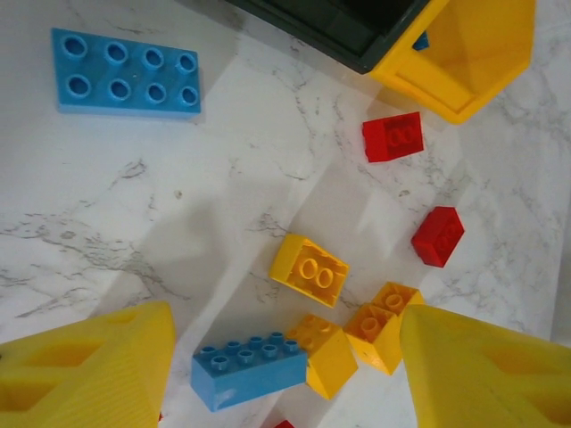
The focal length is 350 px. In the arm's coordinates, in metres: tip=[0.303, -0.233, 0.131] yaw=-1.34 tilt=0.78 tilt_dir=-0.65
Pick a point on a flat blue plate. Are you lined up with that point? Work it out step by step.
Flat blue plate: at (125, 73)
Going straight down, the gripper lands at: (156, 257)
Error right in the image ≈ -0.019 m
Error up in the image ≈ 0.089 m
Image right, in the arm's axes = (cos(yaw), sin(yaw)) = (cos(-1.34), sin(-1.34)) = (0.229, -0.973)
Image up, in the arm's axes = (-sin(yaw), cos(yaw)) = (0.973, 0.229)
Move = error right × image right + error up × image up = -0.019 × (0.229, -0.973) + 0.089 × (0.973, 0.229) = (0.082, 0.039) m
Target = tip + move = (0.303, -0.233) + (0.082, 0.039) = (0.385, -0.194) m
Length of the move = √(0.082² + 0.039²) = 0.091 m
Lined up (within 0.02 m)? 0.091 ≥ 0.02, so no
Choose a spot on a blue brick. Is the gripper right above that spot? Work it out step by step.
Blue brick: at (250, 367)
Going straight down, the gripper lands at: (156, 257)
Error right in the image ≈ 0.041 m
Error up in the image ≈ -0.062 m
Image right, in the arm's axes = (cos(yaw), sin(yaw)) = (cos(-1.34), sin(-1.34)) = (0.229, -0.973)
Image up, in the arm's axes = (-sin(yaw), cos(yaw)) = (0.973, 0.229)
Move = error right × image right + error up × image up = 0.041 × (0.229, -0.973) + (-0.062) × (0.973, 0.229) = (-0.051, -0.054) m
Target = tip + move = (0.303, -0.233) + (-0.051, -0.054) = (0.252, -0.287) m
Length of the move = √((-0.051)² + (-0.054)²) = 0.074 m
Lined up (within 0.02 m)? 0.074 ≥ 0.02, so no
